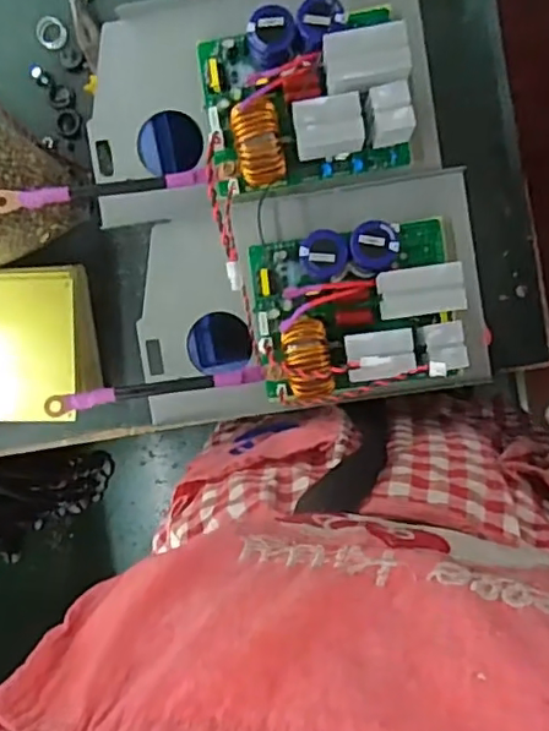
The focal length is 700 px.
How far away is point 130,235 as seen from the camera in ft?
2.069

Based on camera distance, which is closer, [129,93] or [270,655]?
[270,655]

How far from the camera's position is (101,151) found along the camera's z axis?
56.2cm

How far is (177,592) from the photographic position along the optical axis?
0.250 m

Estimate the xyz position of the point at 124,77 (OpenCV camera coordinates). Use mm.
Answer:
(-120, -230, 550)

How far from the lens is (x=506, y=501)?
42.3cm

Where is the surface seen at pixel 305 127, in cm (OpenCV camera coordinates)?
(2.1, -16.3, 47.6)

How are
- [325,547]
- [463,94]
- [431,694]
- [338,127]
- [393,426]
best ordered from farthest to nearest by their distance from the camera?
[463,94] → [393,426] → [338,127] → [325,547] → [431,694]

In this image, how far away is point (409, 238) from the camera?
1.784ft

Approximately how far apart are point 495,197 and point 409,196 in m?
0.113

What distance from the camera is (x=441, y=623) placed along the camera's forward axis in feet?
0.787

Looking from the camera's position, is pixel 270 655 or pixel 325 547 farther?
pixel 325 547

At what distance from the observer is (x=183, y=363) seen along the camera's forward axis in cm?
56.9

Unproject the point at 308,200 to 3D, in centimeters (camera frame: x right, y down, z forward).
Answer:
(2.6, -13.2, 55.4)

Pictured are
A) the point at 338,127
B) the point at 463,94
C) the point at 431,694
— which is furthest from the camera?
the point at 463,94

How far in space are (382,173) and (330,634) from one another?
39.1cm

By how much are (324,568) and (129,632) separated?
0.240 ft

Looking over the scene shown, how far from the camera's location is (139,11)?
1.785ft

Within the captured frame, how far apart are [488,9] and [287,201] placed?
260mm

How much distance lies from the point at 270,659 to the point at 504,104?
549mm

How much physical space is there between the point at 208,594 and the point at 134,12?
475mm

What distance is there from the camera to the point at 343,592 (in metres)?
0.248

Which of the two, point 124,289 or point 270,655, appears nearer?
point 270,655
